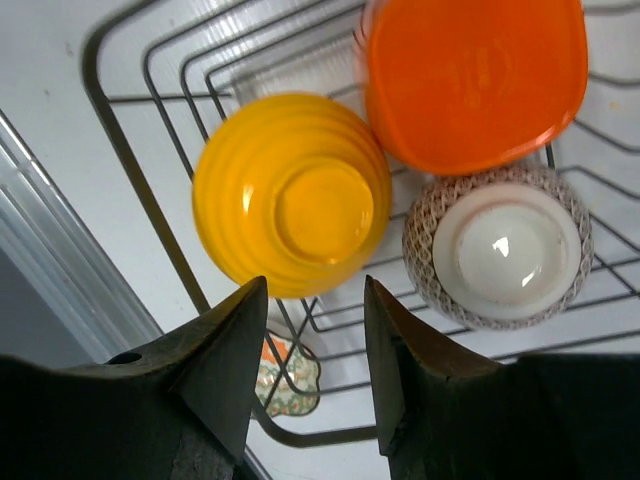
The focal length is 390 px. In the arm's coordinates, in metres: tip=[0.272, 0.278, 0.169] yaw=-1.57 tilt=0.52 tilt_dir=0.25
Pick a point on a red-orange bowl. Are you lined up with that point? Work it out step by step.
Red-orange bowl: pixel (475, 80)
Where the gripper would land: (335, 229)
Gap right in the picture ~ 0.059 m
Gap up in the picture ~ 0.073 m
Picture right, in the arm's axes = (cos(yaw), sin(yaw)) = (cos(-1.57), sin(-1.57)) = (0.001, -1.000)
Picture up, in the arm's axes = (-sin(yaw), cos(yaw)) = (1.000, 0.001)
Move = gap right * picture right + gap up * picture up = 0.059 * (0.001, -1.000) + 0.073 * (1.000, 0.001) = (0.073, -0.059) m
New position = tip + move = (0.272, 0.278) + (0.073, -0.059) = (0.345, 0.219) m
Length of the move = sqrt(0.073**2 + (-0.059)**2) = 0.094 m
Lined up (within 0.02 m)? 0.094 >= 0.02, so no
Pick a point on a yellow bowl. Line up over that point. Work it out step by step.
Yellow bowl: pixel (290, 195)
Where the gripper would land: (335, 229)
Gap right in the picture ~ -0.022 m
Gap up in the picture ~ 0.019 m
Picture right, in the arm's axes = (cos(yaw), sin(yaw)) = (cos(-1.57), sin(-1.57)) = (0.001, -1.000)
Picture up, in the arm's axes = (-sin(yaw), cos(yaw)) = (1.000, 0.001)
Move = gap right * picture right + gap up * picture up = -0.022 * (0.001, -1.000) + 0.019 * (1.000, 0.001) = (0.019, 0.022) m
New position = tip + move = (0.272, 0.278) + (0.019, 0.022) = (0.291, 0.300) m
Length of the move = sqrt(0.019**2 + 0.022**2) = 0.029 m
Lined up before the move (within 0.02 m)? 0.029 >= 0.02, so no
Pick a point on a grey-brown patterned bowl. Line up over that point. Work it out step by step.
Grey-brown patterned bowl: pixel (500, 245)
Where the gripper would land: (335, 229)
Gap right in the picture ~ 0.084 m
Gap up in the picture ~ -0.006 m
Picture right, in the arm's axes = (cos(yaw), sin(yaw)) = (cos(-1.57), sin(-1.57)) = (0.001, -1.000)
Picture up, in the arm's axes = (-sin(yaw), cos(yaw)) = (1.000, 0.001)
Move = gap right * picture right + gap up * picture up = 0.084 * (0.001, -1.000) + (-0.006) * (1.000, 0.001) = (-0.006, -0.084) m
New position = tip + move = (0.272, 0.278) + (-0.006, -0.084) = (0.266, 0.194) m
Length of the move = sqrt((-0.006)**2 + (-0.084)**2) = 0.084 m
Lined up before the move (within 0.02 m)? 0.084 >= 0.02, so no
